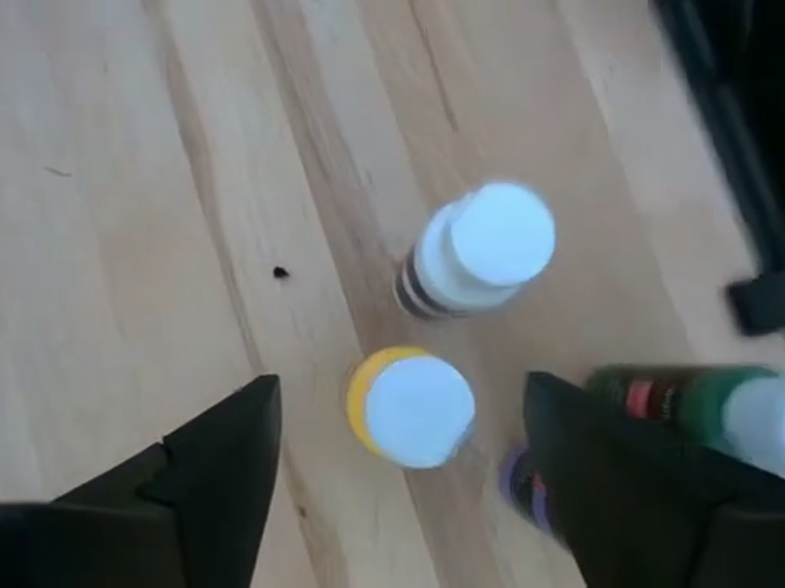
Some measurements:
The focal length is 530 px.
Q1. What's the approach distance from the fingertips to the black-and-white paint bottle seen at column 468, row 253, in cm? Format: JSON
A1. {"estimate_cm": 2.9}

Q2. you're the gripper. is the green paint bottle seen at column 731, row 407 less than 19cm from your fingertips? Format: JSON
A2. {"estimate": true}

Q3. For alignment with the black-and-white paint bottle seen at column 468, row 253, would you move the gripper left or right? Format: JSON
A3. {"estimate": "right"}

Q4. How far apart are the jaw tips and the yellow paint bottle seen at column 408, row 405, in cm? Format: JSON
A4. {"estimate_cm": 1.8}

